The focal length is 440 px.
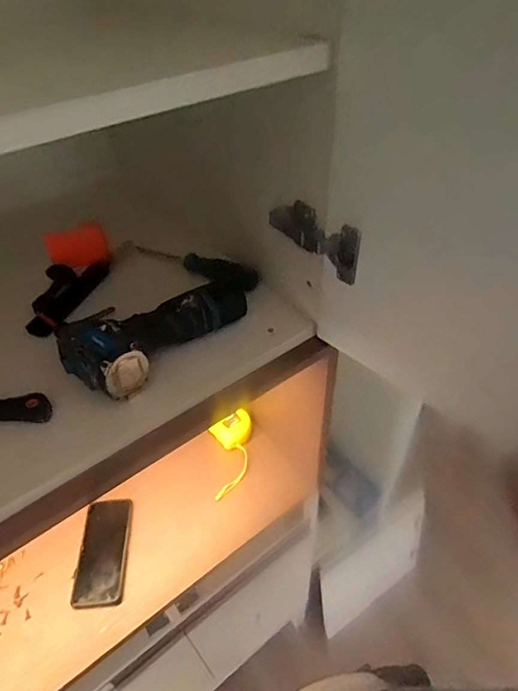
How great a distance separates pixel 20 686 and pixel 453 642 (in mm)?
1643

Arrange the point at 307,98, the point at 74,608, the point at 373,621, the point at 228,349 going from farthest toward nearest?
the point at 373,621
the point at 74,608
the point at 228,349
the point at 307,98

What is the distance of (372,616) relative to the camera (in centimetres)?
173.2

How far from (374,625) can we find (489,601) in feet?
1.469

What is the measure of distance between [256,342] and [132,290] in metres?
0.189

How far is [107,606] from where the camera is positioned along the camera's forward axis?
2.253 ft

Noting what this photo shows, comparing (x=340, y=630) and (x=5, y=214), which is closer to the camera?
(x=5, y=214)

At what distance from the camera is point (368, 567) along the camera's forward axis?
5.369 ft

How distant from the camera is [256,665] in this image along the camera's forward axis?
4.884ft

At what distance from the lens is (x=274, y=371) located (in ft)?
1.858

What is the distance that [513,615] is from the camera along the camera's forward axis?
1.689 metres

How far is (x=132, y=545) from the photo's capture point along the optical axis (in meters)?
0.753

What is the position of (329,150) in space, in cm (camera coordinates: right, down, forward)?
(6.4, -17.7, 40.3)

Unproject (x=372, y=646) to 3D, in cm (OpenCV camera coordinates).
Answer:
(43.4, 115.0, 169.4)

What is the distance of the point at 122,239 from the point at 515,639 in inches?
77.33

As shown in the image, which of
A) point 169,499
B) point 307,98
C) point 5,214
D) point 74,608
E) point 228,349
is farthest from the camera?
point 169,499

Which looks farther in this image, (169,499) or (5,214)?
(169,499)

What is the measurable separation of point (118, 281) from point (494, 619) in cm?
192.5

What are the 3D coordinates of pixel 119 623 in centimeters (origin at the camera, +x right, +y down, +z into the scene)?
(-21.3, 42.3, 67.5)

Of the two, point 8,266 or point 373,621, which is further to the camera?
point 373,621

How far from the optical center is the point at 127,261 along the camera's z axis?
0.626 m

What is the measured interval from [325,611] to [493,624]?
0.683 metres

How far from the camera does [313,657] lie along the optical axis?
60.83 inches
